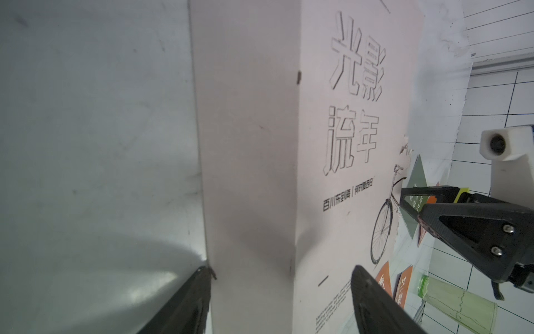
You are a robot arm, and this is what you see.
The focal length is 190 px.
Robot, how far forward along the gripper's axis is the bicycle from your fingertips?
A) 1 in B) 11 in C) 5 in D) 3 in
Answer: D
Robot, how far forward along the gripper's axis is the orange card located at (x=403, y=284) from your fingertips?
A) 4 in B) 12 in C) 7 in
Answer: C
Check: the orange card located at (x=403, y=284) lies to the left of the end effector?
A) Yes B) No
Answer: B
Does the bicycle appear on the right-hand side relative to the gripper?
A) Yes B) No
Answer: A
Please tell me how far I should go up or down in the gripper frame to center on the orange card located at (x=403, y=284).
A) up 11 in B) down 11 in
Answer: B
